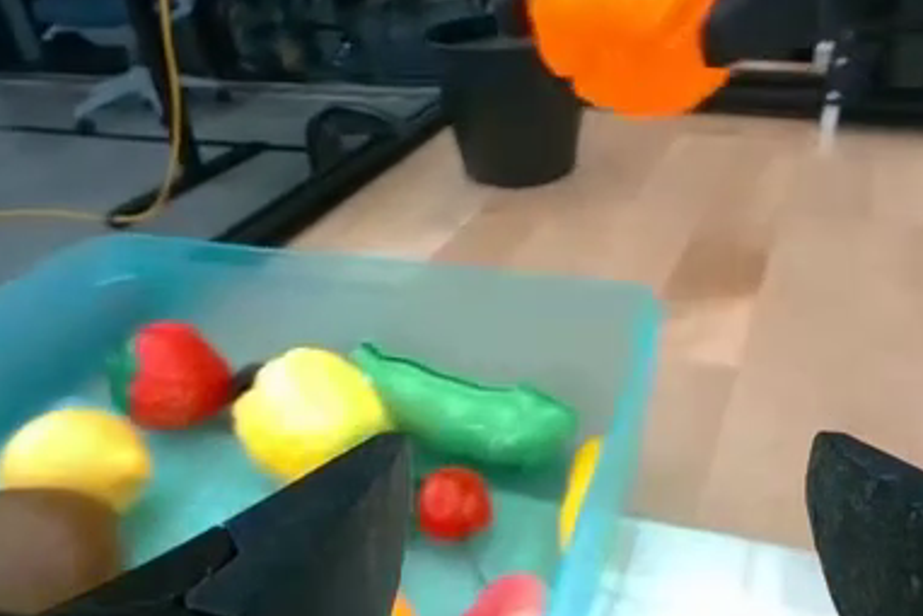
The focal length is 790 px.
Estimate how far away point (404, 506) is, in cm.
10.1
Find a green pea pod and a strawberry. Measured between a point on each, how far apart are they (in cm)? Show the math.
Green pea pod: at (496, 426), depth ≈ 28.4 cm
Strawberry: at (167, 373), depth ≈ 30.7 cm
Gap in the image plane ≈ 13.2 cm
Depth gap = 30.7 - 28.4 = 2.3 cm
Total distance = sqrt(gap in the image plane^2 + depth gap^2) = sqrt(13.2^2 + 2.3^2) = 13.4 cm
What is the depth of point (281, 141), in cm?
326.8
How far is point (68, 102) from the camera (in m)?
3.997
